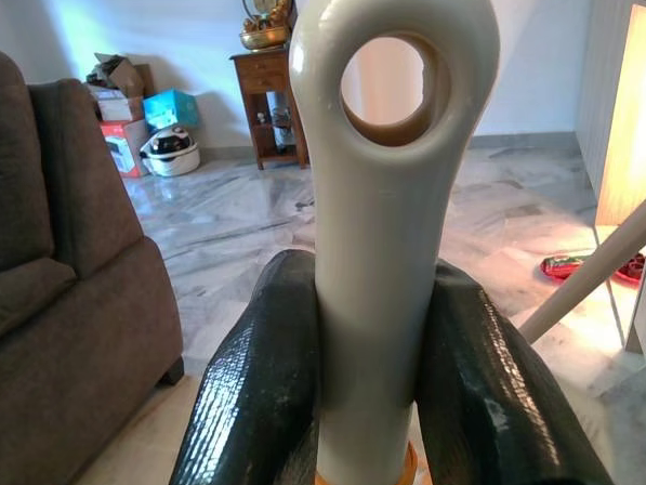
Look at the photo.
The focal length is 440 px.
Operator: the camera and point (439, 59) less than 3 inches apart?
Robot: Yes
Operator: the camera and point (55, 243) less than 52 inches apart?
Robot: Yes
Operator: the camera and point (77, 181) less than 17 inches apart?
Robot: No
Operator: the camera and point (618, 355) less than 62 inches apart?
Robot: Yes
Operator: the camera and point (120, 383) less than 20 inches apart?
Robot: No
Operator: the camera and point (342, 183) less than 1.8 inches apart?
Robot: No
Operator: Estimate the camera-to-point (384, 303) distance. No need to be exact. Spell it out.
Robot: Three inches
